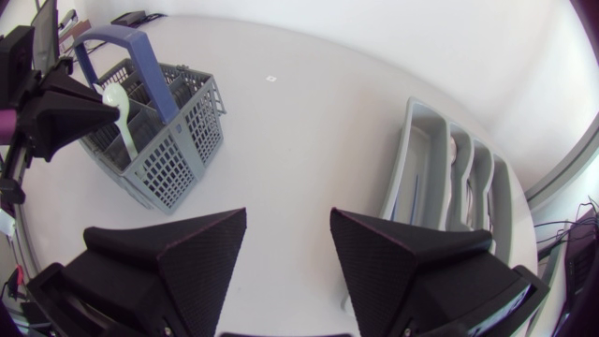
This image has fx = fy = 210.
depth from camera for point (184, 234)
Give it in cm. It's 5.6 centimeters away.
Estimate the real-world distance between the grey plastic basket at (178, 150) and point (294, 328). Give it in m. approx 0.232 meters
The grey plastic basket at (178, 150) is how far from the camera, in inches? The depth is 7.9 inches.
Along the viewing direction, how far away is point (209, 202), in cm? About 25.9 centimeters.
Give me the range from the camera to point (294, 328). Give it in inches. 7.1 inches, roughly.
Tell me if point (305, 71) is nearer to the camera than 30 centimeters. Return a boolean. False
